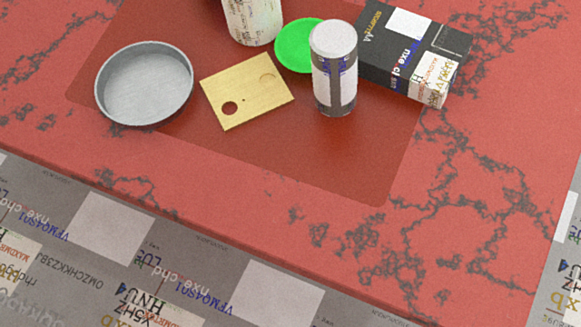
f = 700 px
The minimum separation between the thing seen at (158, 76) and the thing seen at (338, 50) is 0.155m.
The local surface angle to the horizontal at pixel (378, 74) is 90 deg.
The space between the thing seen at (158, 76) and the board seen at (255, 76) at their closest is 0.006m.
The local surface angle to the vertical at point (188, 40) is 90 deg.
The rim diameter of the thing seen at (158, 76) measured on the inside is 0.123m.
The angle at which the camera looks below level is 63 deg.
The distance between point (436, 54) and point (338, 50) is 0.164m.
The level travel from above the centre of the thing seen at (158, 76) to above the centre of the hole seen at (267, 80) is 0.158m.
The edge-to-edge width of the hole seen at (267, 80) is 0.022m.
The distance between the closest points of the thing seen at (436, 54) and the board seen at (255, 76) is 0.071m.
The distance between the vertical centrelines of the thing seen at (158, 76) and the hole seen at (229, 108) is 0.116m.
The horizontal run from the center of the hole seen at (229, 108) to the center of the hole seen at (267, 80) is 0.062m.
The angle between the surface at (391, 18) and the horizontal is 0 deg.
